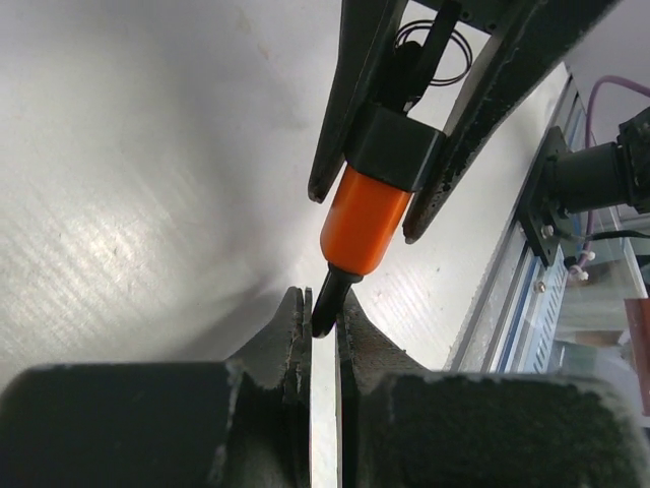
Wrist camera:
<question>does pixel column 216, row 198 sit further than 0.062 m away from the lens
True or false?</question>
<answer>true</answer>
<question>Is it the case that pixel column 507, row 192 lies farther from the camera than pixel column 181, row 221? True or false?</question>
<answer>true</answer>
<question>Camera-to-pixel column 146, row 132 range (m)?</question>
<answer>The camera is 0.129 m from pixel column 146, row 132.</answer>
